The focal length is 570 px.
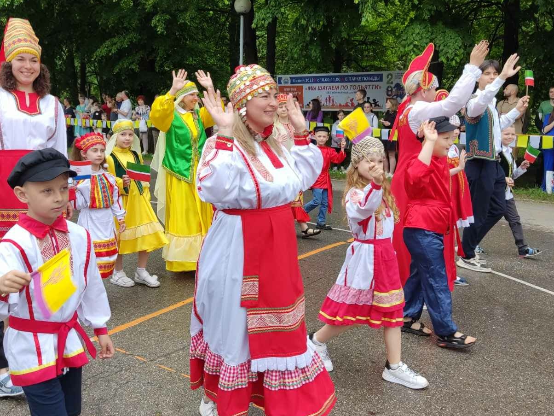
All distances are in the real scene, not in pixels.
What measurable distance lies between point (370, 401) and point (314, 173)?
151 centimetres

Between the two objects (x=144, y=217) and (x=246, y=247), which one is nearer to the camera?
(x=246, y=247)

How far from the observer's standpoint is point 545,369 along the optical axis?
4.14 meters

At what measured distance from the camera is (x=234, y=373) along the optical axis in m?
2.96

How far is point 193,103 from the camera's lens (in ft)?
19.6

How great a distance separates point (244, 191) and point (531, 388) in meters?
2.42

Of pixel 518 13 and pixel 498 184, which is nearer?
pixel 498 184

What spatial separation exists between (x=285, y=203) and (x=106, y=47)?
1528 centimetres

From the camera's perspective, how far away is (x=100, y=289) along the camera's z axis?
8.82 feet

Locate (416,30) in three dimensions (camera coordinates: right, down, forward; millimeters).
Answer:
(2682, -3426, 11170)

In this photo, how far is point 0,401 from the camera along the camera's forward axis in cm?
351

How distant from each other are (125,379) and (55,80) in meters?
20.3

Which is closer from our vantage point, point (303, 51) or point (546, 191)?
point (546, 191)

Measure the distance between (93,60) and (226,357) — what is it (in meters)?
17.8

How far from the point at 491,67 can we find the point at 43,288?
4.73 m

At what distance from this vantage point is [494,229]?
8.37 metres

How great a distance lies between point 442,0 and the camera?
11.3m

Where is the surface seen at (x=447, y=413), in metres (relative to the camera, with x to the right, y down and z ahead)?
(1.01, 1.22, 3.51)

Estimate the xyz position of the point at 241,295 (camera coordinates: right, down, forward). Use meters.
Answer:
(-0.18, 0.45, 2.94)

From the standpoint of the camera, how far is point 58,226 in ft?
8.20

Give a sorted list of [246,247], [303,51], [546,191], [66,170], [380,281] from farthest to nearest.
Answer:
[303,51]
[546,191]
[380,281]
[246,247]
[66,170]

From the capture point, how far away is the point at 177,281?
19.4 feet

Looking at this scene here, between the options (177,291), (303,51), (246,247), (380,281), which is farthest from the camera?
(303,51)
